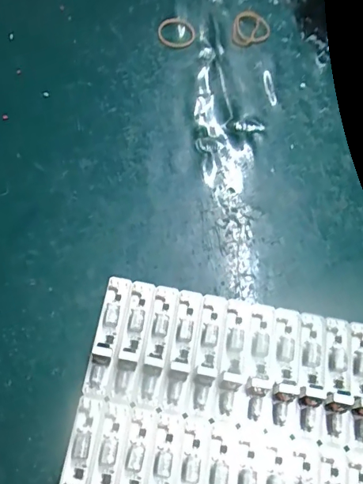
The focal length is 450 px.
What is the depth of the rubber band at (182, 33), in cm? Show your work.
Edges: (157, 33), (196, 33)
True size ≈ 3.1 cm
Apparent size = 196 − 157 = 39 px
Depth = focal length × true size ÷ apparent size = 450 × 3.1 ÷ 39 = 35.8 cm
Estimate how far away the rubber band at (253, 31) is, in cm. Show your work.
Edges: (232, 28), (270, 28)
True size ≈ 3.1 cm
Apparent size = 270 − 232 = 38 px
Depth = focal length × true size ÷ apparent size = 450 × 3.1 ÷ 38 = 36.7 cm
